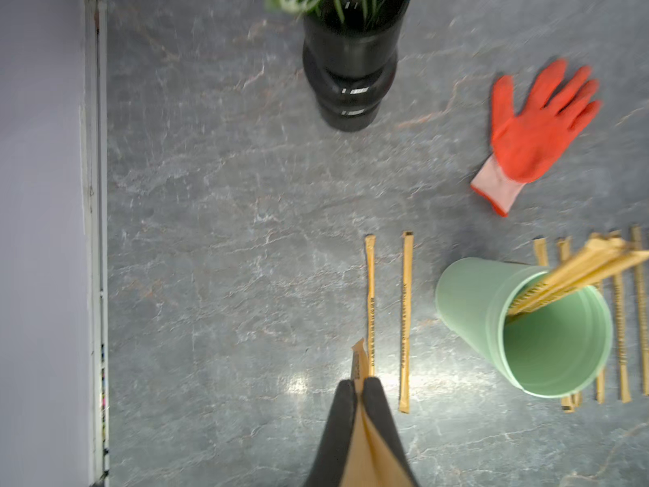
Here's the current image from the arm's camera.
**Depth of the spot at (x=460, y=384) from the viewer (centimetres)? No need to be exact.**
That's 38 centimetres.

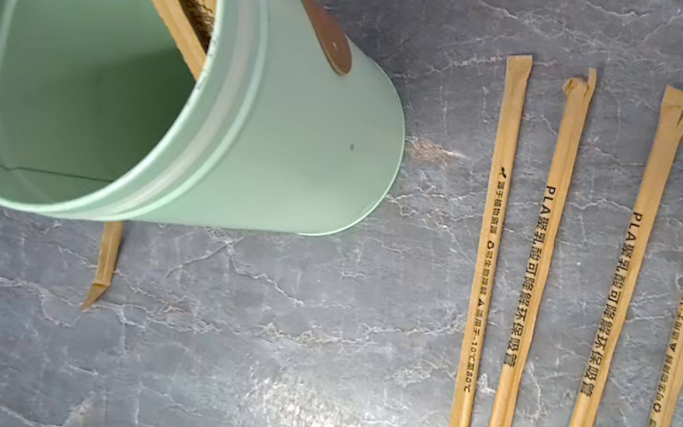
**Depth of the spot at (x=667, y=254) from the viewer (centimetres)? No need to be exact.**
That's 23 centimetres.

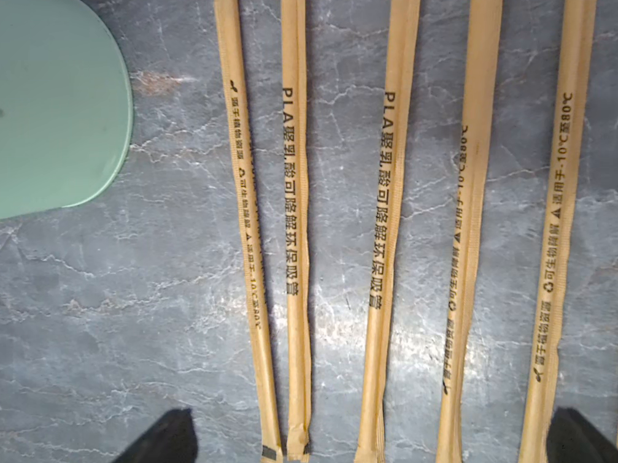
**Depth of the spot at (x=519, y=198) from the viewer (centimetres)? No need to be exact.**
That's 16 centimetres.

